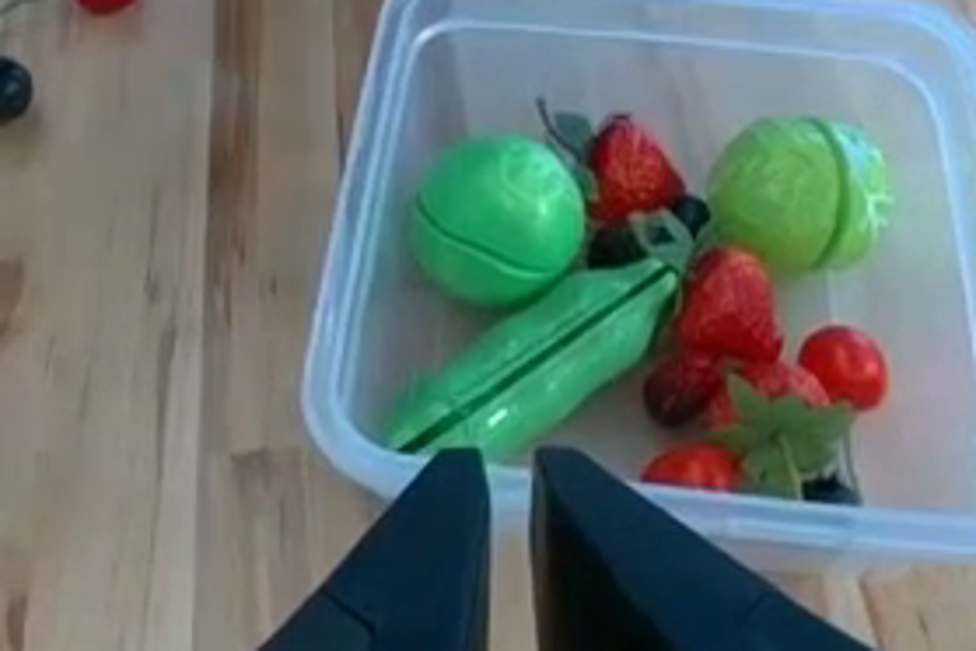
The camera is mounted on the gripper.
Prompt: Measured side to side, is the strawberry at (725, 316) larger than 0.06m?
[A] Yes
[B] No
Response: B

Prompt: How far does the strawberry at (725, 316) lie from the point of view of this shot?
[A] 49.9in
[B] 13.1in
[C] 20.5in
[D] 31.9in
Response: B

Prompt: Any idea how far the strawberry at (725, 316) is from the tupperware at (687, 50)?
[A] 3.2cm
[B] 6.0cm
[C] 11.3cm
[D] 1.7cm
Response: C

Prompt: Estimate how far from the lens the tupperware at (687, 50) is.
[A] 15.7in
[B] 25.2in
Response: A

